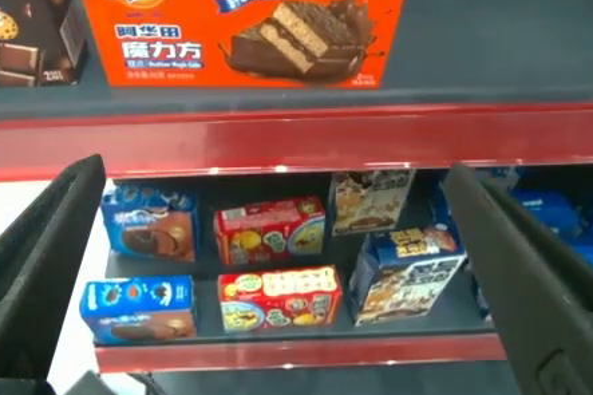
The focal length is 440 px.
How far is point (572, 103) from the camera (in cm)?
26.1
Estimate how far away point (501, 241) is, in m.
0.099
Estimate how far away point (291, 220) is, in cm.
57.5
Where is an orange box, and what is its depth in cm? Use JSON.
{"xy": [241, 19], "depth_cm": 23.6}
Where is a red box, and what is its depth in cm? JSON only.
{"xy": [273, 229], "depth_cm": 58.1}
